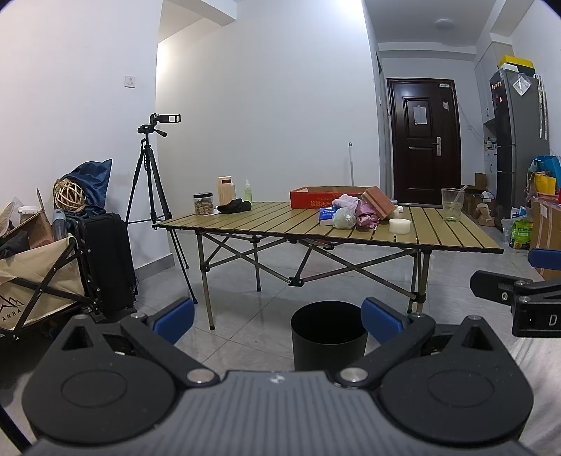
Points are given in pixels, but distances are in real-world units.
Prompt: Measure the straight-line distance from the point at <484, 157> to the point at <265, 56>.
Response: approximately 3.68 m

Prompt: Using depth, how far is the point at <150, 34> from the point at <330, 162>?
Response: approximately 1.89 m

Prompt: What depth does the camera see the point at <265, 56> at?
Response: approximately 2.20 m

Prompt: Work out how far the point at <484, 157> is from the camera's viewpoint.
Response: approximately 3.15 m

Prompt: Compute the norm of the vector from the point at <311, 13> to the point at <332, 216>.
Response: approximately 2.38 m

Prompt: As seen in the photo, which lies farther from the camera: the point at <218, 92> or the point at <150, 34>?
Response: the point at <218, 92>

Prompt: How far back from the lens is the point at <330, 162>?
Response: approximately 2.21 m

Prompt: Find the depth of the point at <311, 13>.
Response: approximately 1.86 m

